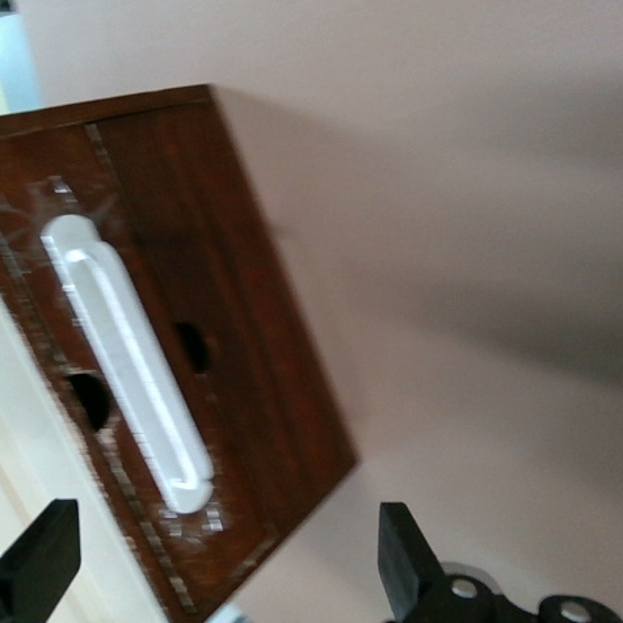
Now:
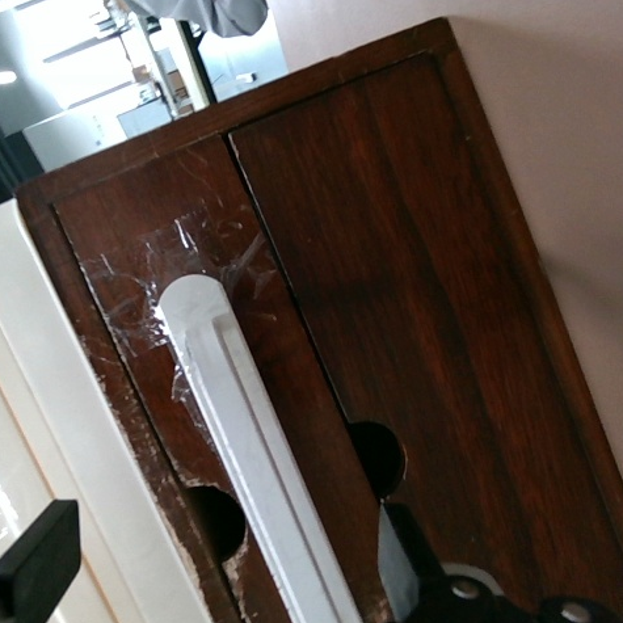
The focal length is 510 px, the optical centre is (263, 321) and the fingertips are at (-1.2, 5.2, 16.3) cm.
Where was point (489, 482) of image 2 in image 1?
[259, 359]
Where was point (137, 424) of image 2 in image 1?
[33, 325]
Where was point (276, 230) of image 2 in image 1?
[125, 193]
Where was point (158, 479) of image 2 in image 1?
[50, 368]
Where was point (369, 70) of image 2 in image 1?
[174, 103]
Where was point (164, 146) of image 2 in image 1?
[44, 123]
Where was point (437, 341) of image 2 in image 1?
[223, 271]
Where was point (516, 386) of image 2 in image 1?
[266, 300]
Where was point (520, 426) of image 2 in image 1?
[271, 324]
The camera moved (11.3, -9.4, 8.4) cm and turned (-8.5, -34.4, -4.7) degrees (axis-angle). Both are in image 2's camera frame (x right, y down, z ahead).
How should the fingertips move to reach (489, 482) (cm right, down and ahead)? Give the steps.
In image 1: (259, 359)
Lens distortion: small
With the camera's turn undone = (259, 359) rotated by (8.5, 34.4, 4.7) degrees = (606, 295)
Disparity in y = 295 - 482 = -187 px
Pixels from centre = 295 - 321 = -26 px
Depth = (focal length · move down - pixels from centre · move ahead) / disparity = (510 · (-9.4) - (-26) · 8.4) / (-187) = (-4794 - (-218.4)) / (-187) = -4575.6 / (-187) = 24.5 cm
Right of the camera = (x - centre x) · depth / focal length = (489 - 263) · 24.5 / 510 = 10.9 cm
Down from the camera = (y - centre y) · depth / focal length = (482 - 321) · 24.5 / 510 = 7.7 cm
Offset = (right, down, depth) - fingertips = (10.9, 7.7, 24.5) - (-1.2, 5.2, 16.3) = (12.1, 2.5, 8.2) cm
Between the fingers? no
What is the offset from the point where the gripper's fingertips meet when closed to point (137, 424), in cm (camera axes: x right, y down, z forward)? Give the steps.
In image 1: (33, 325)
Lens distortion: small
With the camera's turn undone = (33, 325) rotated by (8.5, 34.4, 4.7) degrees = (357, 244)
Disparity in x = 357 - 137 = 220 px
Pixels from centre = 357 - 263 = 94 px
Depth = (focal length · move right - pixels from centre · move ahead) / disparity = (510 · 11.3 - 94 · 8.4) / 220 = (5763 - 789.6) / 220 = 4973.4 / 220 = 22.6 cm
Right of the camera = (x - centre x) · depth / focal length = (137 - 263) · 22.6 / 510 = -5.6 cm
Down from the camera = (y - centre y) · depth / focal length = (424 - 321) · 22.6 / 510 = 4.6 cm
Offset = (right, down, depth) - fingertips = (-5.6, 4.6, 22.6) - (-1.2, 5.2, 16.3) = (-4.4, -0.6, 6.3) cm
Between the fingers? no
